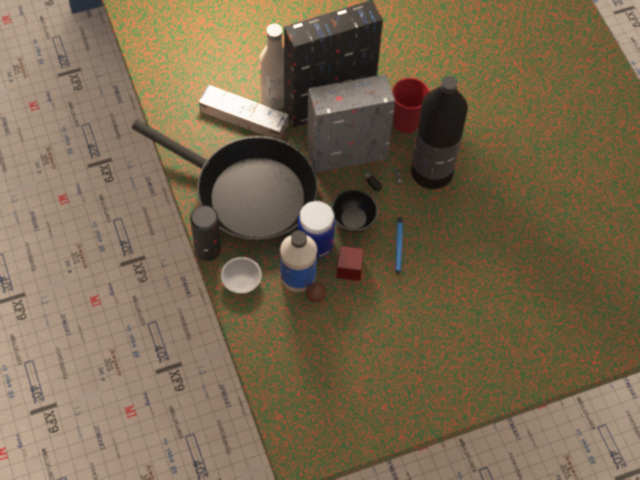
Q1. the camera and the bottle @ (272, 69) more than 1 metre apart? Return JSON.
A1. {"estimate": true}

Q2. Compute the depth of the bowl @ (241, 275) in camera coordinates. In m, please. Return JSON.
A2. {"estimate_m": 2.46}

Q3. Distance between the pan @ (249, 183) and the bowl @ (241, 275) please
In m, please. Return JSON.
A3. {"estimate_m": 0.21}

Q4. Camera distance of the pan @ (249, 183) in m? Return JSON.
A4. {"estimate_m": 2.56}

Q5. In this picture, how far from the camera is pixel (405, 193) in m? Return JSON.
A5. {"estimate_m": 2.57}

